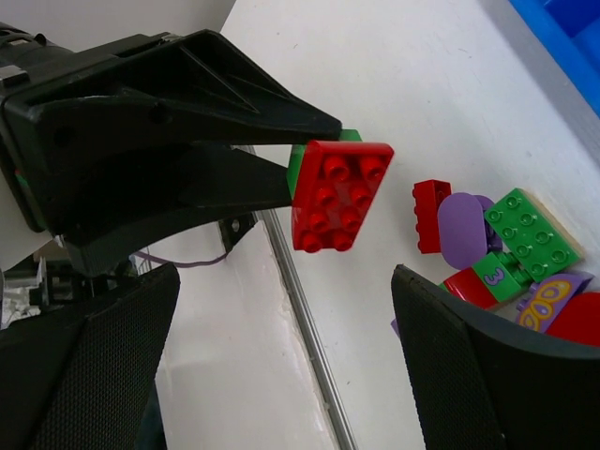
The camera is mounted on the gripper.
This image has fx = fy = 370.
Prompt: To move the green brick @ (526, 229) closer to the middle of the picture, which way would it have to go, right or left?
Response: left

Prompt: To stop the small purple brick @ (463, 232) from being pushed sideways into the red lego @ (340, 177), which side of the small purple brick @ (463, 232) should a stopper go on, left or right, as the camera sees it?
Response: left

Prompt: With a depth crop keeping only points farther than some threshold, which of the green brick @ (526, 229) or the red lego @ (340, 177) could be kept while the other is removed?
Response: the green brick

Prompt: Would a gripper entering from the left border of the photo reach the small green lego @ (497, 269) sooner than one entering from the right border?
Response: no

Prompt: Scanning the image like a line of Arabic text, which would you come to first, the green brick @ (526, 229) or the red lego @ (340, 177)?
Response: the green brick

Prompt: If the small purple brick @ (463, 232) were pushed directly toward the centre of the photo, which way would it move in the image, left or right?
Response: left

